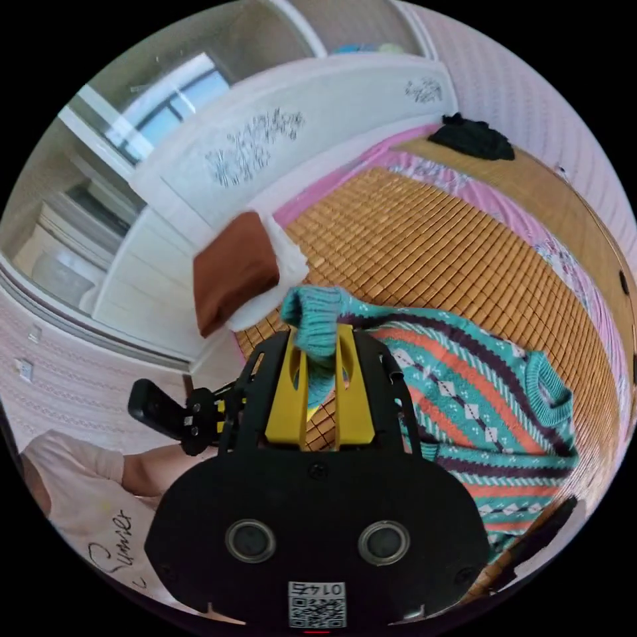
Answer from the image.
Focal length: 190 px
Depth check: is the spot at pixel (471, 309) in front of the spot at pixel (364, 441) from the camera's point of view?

no

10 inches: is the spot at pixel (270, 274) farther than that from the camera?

yes

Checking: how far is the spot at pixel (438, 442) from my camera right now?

10.1 inches

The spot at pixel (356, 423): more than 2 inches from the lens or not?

yes

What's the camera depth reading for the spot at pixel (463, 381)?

11.1 inches

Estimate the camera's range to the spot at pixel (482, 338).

11.6 inches

